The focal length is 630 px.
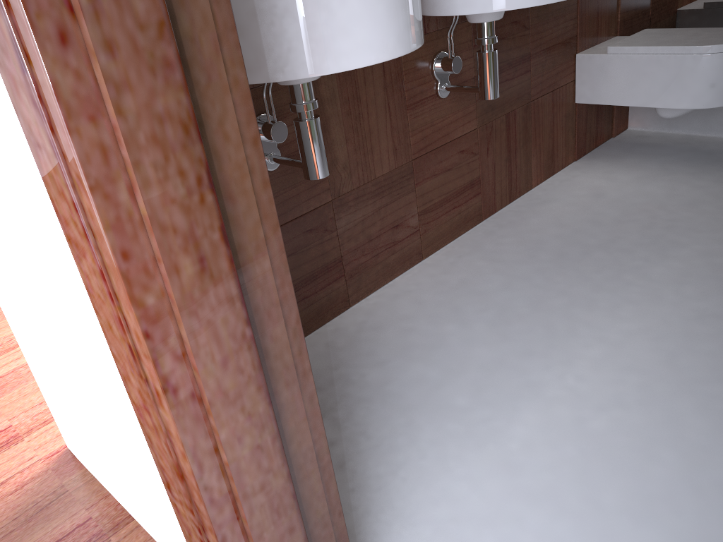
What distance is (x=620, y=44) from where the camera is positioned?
2184mm

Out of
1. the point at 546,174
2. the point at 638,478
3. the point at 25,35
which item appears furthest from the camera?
the point at 546,174

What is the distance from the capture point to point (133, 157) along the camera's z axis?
17.8 inches

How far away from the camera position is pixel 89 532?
3.73 ft

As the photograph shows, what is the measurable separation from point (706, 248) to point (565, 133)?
794mm

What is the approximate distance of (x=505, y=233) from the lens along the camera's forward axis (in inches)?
78.2

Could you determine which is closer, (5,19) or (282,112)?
(5,19)

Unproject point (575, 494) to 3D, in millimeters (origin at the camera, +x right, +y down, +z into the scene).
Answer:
(365, 380, 1066)

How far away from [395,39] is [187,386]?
0.69m

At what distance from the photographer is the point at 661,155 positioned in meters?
2.39

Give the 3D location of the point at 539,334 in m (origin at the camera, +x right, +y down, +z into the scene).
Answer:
(0.42, 0.15, 1.49)

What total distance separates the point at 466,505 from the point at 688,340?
2.21 ft

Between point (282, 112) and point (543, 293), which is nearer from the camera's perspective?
point (282, 112)

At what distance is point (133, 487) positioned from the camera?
3.39ft

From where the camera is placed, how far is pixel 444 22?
1.71 m

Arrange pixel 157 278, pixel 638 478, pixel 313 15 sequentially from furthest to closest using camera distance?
1. pixel 638 478
2. pixel 313 15
3. pixel 157 278

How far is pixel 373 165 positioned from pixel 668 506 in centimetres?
102

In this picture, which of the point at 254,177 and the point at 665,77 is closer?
the point at 254,177

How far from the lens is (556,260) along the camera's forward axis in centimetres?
179

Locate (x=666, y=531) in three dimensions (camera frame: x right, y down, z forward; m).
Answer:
(0.48, 0.41, 0.98)

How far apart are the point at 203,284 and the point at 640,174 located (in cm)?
211

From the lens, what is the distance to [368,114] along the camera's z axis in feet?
5.22

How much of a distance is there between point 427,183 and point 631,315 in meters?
0.67
